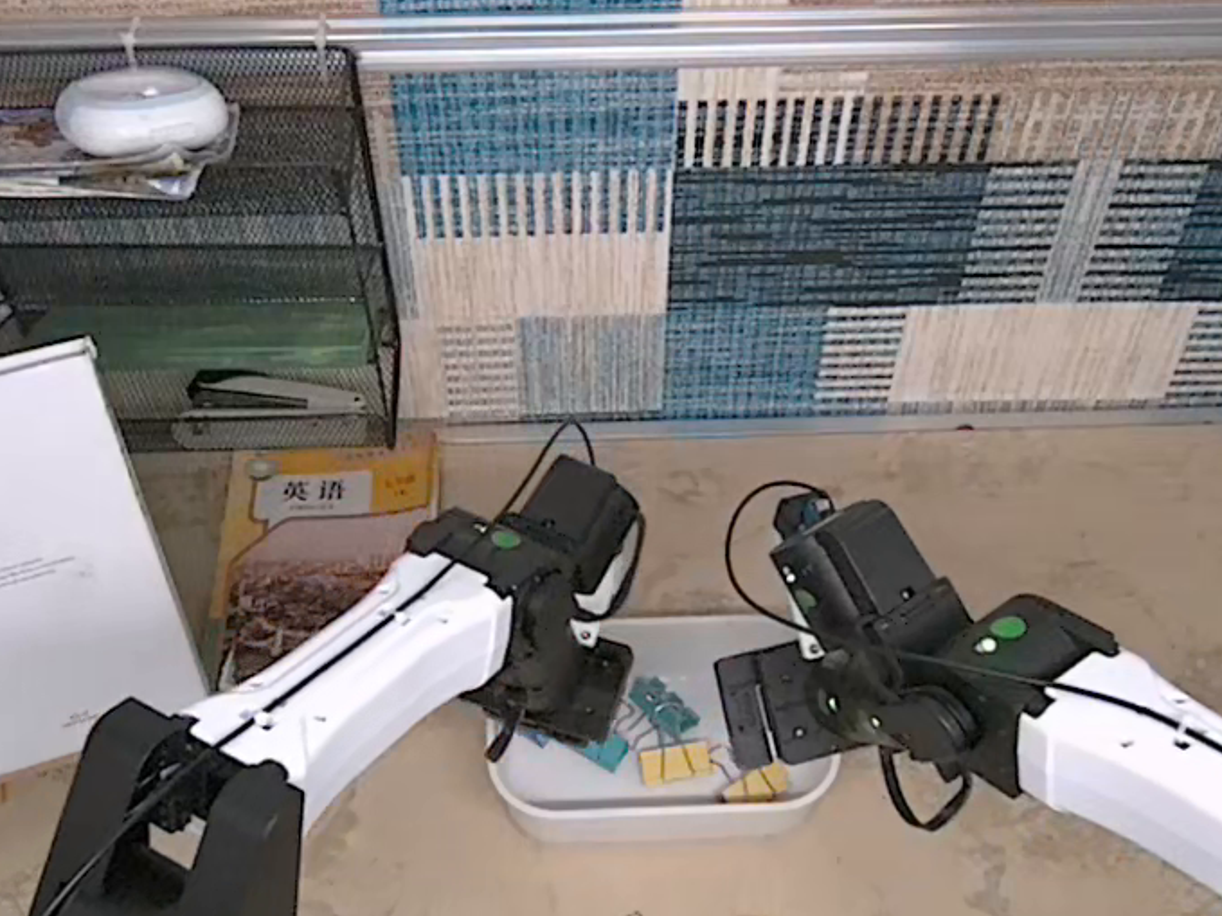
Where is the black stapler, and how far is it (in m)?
(224, 386), 1.124 m
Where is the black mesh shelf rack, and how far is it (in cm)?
(245, 312), 111.5 cm
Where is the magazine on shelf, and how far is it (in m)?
(24, 153), 0.917 m
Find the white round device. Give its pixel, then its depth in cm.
(144, 114), 88.1 cm
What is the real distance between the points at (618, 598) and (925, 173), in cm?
48.5
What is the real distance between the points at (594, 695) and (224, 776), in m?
0.35
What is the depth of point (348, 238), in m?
1.11
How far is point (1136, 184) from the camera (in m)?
1.09
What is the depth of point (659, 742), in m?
1.01
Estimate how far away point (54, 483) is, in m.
0.87
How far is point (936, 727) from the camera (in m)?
0.60
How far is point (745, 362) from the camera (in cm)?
122.0
